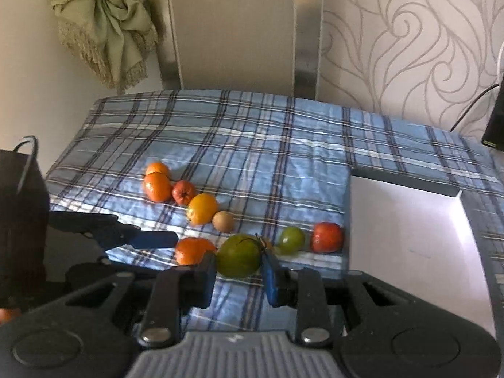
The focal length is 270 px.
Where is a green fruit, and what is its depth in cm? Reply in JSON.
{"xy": [239, 255], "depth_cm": 13.7}
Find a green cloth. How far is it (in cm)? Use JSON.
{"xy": [105, 25], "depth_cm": 45.1}
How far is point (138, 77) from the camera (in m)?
0.581
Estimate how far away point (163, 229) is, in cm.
30.9
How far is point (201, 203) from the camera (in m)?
0.301
